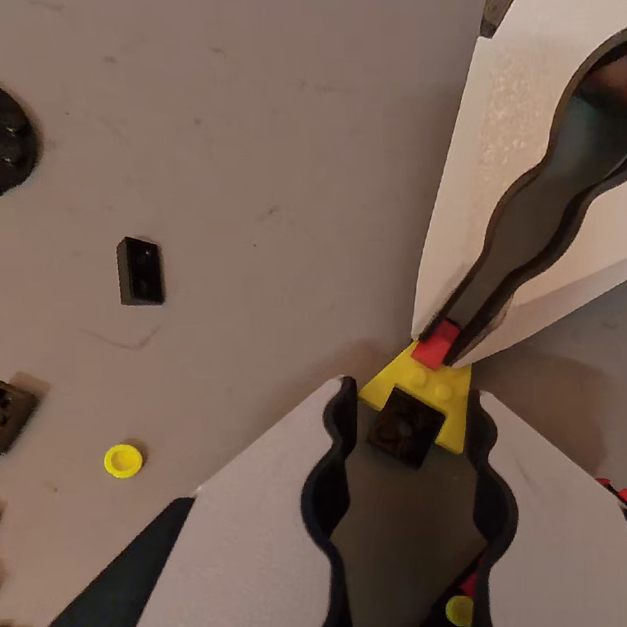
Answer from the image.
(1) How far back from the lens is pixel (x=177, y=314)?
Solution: approximately 15.9 centimeters
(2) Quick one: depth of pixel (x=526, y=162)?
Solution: approximately 12.5 centimeters
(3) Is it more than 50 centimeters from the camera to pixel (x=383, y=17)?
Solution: nope
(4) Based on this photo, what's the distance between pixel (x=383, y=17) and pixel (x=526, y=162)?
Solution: approximately 10.6 centimeters
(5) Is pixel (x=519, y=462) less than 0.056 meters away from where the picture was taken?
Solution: nope
